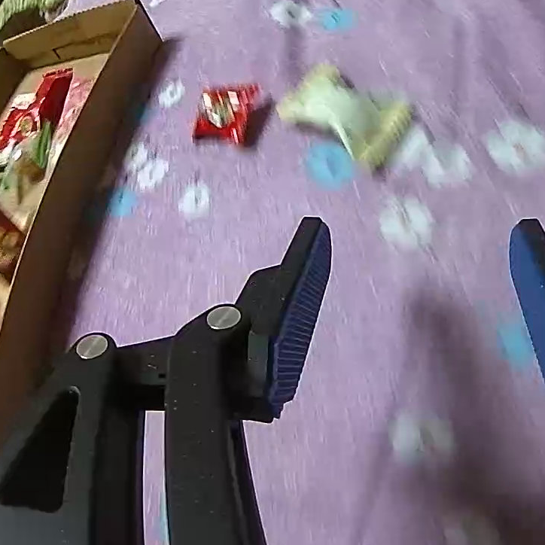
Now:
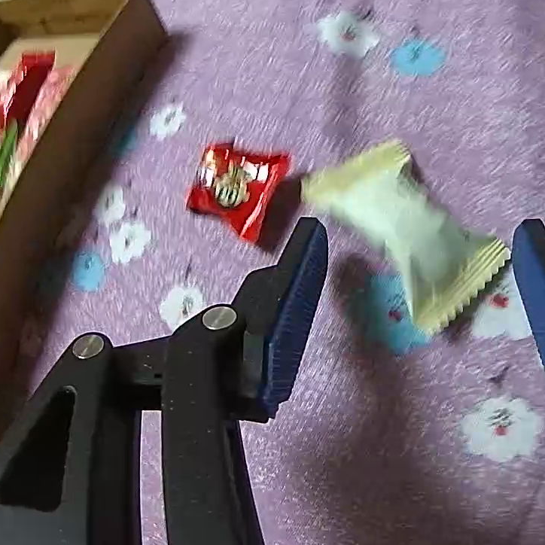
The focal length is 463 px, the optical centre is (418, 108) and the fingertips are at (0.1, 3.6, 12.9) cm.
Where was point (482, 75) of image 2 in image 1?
[380, 21]
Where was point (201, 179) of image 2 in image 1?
[201, 112]
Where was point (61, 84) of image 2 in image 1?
[85, 84]
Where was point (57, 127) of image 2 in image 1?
[87, 113]
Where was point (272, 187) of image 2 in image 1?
[250, 106]
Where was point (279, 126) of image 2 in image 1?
[251, 75]
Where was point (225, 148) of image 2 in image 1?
[216, 90]
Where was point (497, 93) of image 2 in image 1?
[390, 30]
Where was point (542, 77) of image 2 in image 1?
[419, 15]
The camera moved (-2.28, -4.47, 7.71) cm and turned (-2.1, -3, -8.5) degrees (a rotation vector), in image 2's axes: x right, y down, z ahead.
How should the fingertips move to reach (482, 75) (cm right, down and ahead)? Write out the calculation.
In image 1: (380, 21)
Lens distortion: small
Without the rotation = (380, 21) rotated by (2.1, 3, 8.5) degrees = (419, 1)
Shift in y = 1 - 75 = -74 px
Pixels from centre = 1 - 108 = -107 px
Depth = (focal length * move down - pixels from centre * move ahead) / shift = (463 * (-4.47) - (-107) * 7.71) / (-74) = (-2069.61 - (-824.97)) / (-74) = -1244.64 / (-74) = 16.8 cm
Right of the camera = (x - centre x) * depth / focal length = (482 - 418) * 16.8 / 463 = 2.3 cm
Down from the camera = (y - centre y) * depth / focal length = (75 - 108) * 16.8 / 463 = -1.2 cm
Offset = (right, down, depth) - fingertips = (2.3, -1.2, 16.8) - (0.1, 3.6, 12.9) = (2.2, -4.8, 3.9) cm
Is that point where the fingertips would close? no
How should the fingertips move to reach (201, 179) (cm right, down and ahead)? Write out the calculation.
In image 1: (201, 112)
Lens distortion: too large to triangulate
Depth by eye: about 13.9 cm
Right of the camera: about -7.1 cm
Down from the camera: about 2.3 cm
Offset = (right, down, depth) - fingertips = (-7.1, 2.3, 13.9) - (0.1, 3.6, 12.9) = (-7.2, -1.3, 1.0) cm
Is that point where the fingertips would close? no
